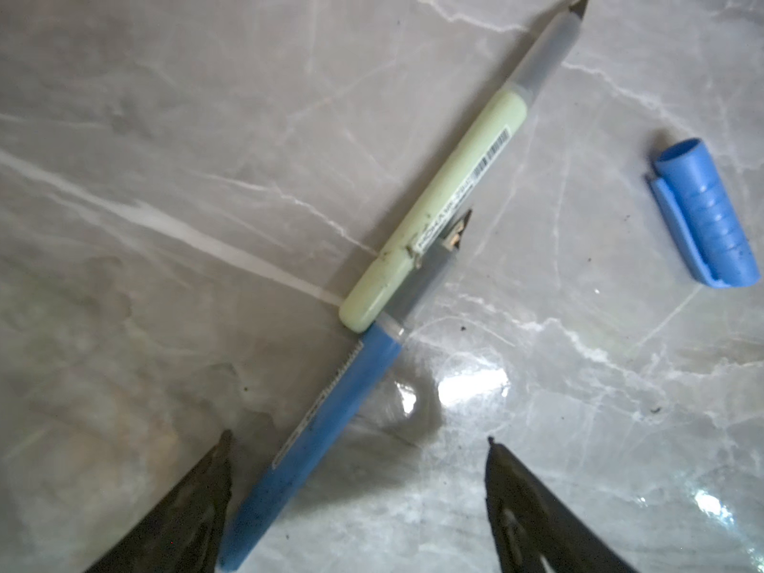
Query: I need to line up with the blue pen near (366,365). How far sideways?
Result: Maybe 4 millimeters right.
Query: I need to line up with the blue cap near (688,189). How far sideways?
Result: Maybe 117 millimeters right.
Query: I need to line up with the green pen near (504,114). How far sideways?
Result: Maybe 45 millimeters right.
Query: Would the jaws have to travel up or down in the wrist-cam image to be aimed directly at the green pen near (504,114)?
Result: Up, in its own frame.
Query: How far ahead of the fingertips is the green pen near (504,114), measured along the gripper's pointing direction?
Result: I'd say 44 millimeters.
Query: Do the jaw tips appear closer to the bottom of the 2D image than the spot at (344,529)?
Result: No.
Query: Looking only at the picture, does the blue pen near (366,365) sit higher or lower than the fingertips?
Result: The blue pen near (366,365) is higher in the picture.
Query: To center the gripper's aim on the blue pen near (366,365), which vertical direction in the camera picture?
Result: Head up to aim at the blue pen near (366,365).
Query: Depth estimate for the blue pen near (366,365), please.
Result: I'd estimate 96 millimeters.
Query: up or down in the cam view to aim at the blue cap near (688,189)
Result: That's a move up.
